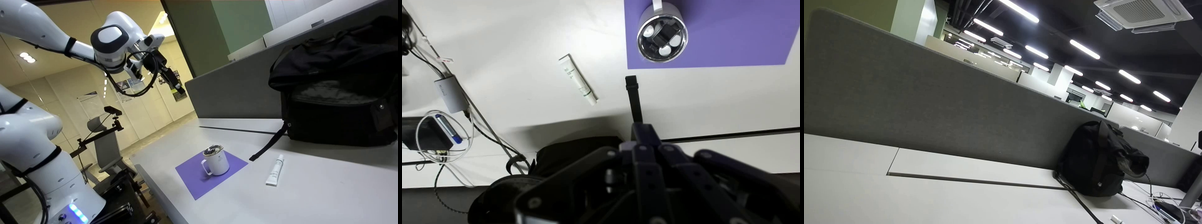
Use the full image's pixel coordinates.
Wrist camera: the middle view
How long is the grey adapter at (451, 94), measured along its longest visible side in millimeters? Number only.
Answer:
101
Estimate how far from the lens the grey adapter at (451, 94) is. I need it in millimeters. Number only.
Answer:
651
